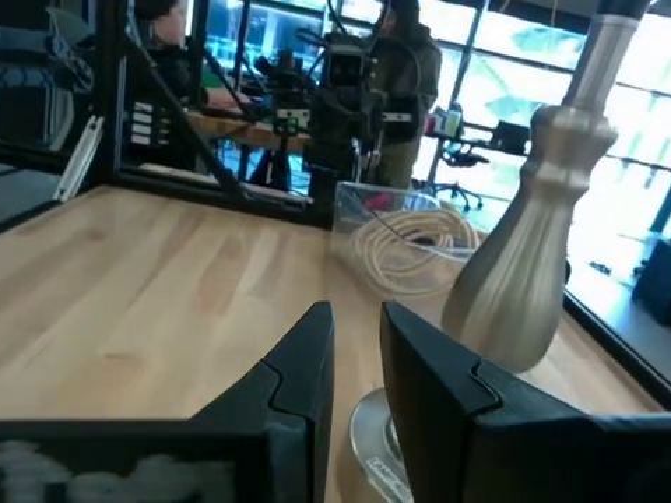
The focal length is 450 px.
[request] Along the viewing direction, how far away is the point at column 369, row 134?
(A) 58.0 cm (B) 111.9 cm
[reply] A
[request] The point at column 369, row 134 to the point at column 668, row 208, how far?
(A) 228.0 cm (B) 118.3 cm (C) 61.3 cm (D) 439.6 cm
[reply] D
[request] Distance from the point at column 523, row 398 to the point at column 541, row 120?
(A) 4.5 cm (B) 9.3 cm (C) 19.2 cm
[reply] C
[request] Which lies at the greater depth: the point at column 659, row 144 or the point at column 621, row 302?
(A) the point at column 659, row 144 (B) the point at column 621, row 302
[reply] A
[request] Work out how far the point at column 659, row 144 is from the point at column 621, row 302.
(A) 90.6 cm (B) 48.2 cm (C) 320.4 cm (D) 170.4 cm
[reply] D
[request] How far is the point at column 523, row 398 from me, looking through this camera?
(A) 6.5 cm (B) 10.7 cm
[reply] A
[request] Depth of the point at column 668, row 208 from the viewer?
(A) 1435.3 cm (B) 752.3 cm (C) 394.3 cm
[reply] C
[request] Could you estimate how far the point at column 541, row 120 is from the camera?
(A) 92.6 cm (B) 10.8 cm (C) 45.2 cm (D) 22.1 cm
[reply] D
